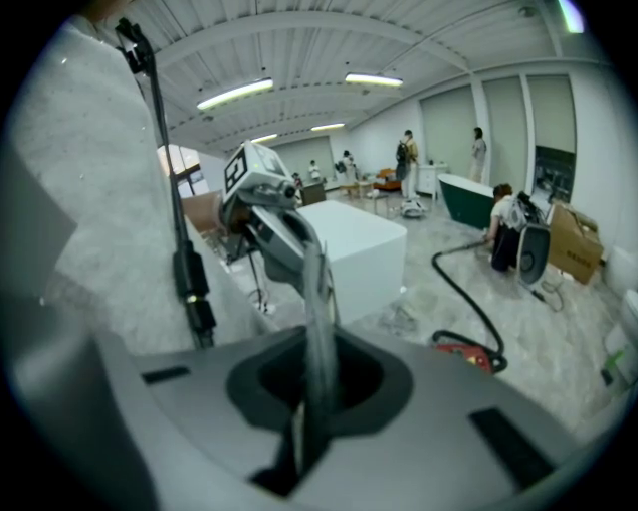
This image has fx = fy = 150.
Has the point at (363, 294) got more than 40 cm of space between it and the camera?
yep
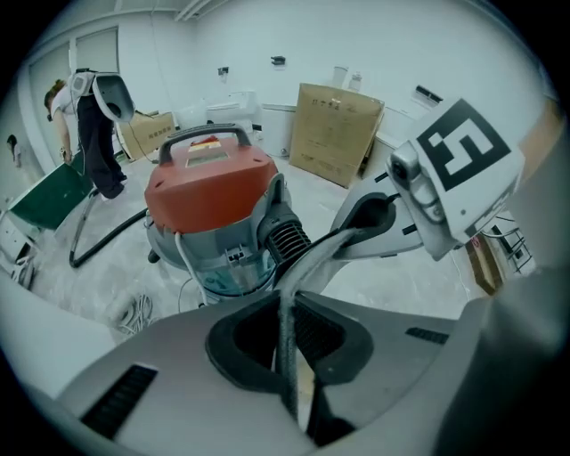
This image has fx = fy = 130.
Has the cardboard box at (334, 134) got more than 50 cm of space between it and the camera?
yep
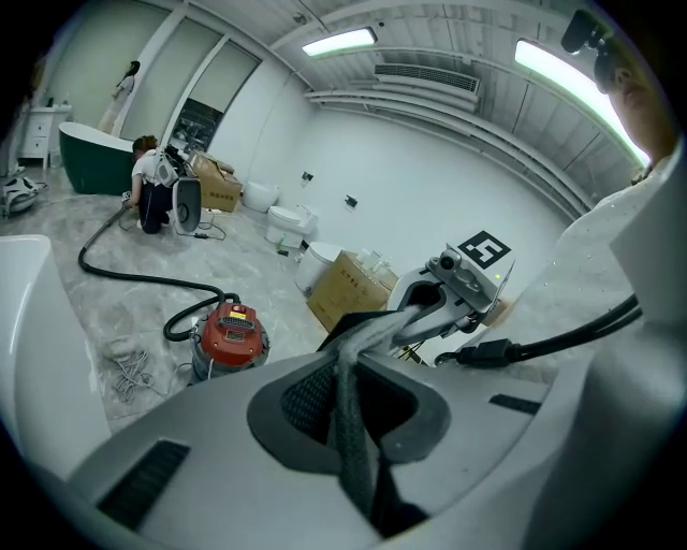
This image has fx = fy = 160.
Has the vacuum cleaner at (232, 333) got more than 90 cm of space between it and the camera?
nope
